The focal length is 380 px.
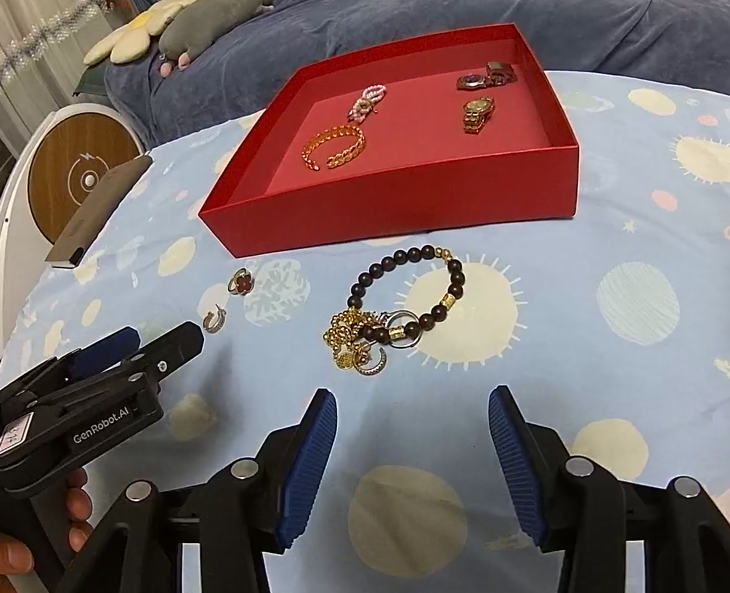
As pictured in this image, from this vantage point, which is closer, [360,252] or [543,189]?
[543,189]

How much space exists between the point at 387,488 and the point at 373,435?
0.027 meters

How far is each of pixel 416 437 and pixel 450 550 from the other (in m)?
0.054

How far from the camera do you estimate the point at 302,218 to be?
23.0cm

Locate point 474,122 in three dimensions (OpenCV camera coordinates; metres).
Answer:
(0.082, -0.135, 0.263)

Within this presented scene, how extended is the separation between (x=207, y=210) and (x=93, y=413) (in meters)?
0.173

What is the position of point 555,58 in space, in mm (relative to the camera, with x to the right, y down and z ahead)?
(356, -470, 565)

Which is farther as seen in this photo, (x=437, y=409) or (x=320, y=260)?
(x=320, y=260)

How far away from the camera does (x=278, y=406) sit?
0.639 feet

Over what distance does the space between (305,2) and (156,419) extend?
120.3 cm

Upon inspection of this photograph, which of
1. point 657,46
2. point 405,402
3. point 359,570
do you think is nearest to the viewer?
point 359,570

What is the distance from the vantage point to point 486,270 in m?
0.198

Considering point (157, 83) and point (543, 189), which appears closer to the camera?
point (543, 189)

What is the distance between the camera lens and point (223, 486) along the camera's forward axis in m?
0.072

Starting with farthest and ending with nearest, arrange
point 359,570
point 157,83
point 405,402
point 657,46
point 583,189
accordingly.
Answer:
point 157,83 → point 657,46 → point 583,189 → point 405,402 → point 359,570

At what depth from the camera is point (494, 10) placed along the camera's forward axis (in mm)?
556

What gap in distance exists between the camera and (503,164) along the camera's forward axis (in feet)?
0.568

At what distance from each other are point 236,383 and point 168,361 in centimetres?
5.4

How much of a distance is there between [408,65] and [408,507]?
391 millimetres

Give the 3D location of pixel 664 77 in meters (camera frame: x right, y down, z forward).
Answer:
(0.574, -0.441, 0.478)

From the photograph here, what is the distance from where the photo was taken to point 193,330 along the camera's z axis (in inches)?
7.51

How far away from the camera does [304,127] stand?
0.369 m

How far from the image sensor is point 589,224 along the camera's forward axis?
0.189 m
